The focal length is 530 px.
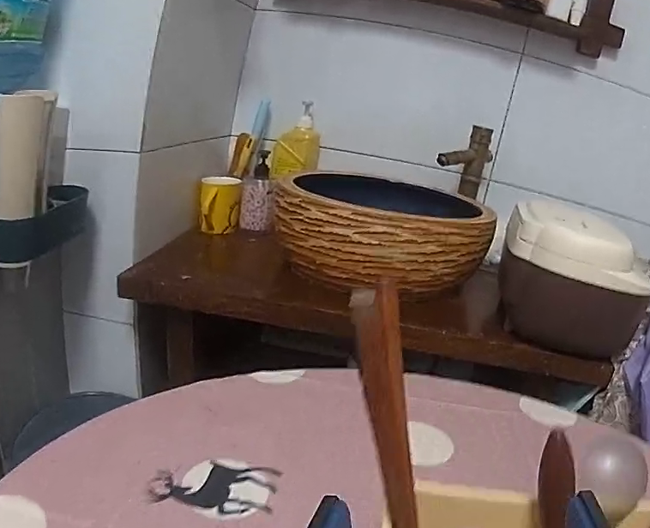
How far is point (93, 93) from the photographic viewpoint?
2.611ft

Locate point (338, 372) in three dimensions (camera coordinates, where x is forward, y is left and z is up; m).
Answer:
(0.586, -0.014, -0.121)

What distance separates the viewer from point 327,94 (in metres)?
1.13

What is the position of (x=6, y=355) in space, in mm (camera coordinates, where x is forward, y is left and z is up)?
(751, 539, -114)

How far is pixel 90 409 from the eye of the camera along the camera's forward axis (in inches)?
34.36

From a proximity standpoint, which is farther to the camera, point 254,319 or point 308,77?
point 308,77

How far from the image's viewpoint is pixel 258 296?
781 mm

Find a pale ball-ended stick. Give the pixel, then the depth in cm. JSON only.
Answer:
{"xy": [616, 473], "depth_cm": 18.5}

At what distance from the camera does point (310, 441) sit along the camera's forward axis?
0.46m

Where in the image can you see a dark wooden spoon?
[556,499]

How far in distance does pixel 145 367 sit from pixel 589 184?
100.1cm

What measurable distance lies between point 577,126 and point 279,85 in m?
0.66

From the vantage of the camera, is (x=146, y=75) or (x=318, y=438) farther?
(x=146, y=75)

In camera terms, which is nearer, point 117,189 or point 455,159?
point 117,189

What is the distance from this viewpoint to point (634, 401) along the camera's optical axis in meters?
0.68

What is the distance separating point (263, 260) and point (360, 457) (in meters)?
0.54

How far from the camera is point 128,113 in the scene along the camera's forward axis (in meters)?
0.80

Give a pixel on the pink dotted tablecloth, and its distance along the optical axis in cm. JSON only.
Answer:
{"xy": [115, 525], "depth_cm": 33.4}

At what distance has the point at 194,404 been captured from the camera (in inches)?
19.47

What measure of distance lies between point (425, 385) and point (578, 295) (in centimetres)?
26.0
